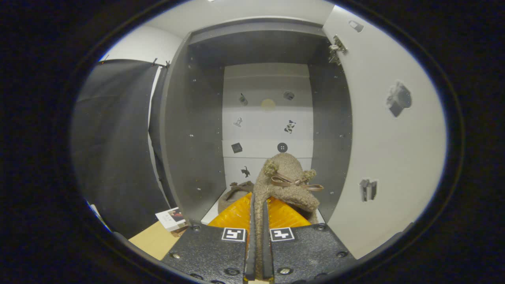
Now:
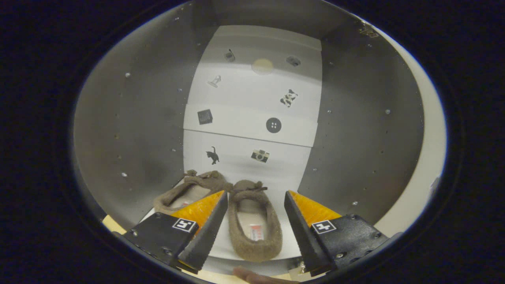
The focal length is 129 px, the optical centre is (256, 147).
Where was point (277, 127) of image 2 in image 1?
[284, 148]
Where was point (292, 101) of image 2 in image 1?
[292, 128]
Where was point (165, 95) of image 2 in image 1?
[209, 138]
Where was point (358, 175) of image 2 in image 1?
[334, 175]
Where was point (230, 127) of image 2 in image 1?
[255, 152]
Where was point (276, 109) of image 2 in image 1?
[282, 136]
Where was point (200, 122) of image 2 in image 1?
[234, 151]
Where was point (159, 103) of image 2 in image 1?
[208, 144]
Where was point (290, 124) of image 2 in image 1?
[293, 145]
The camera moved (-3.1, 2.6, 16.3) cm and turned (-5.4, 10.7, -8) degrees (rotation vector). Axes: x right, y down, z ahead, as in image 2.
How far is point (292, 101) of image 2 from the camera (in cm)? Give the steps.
Same point in image 1: (292, 128)
Lens distortion: too large to triangulate
Depth by eye ≈ 29.5 cm
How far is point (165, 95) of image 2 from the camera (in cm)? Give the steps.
Same point in image 1: (209, 138)
Lens distortion: too large to triangulate
Depth by eye ≈ 18.5 cm
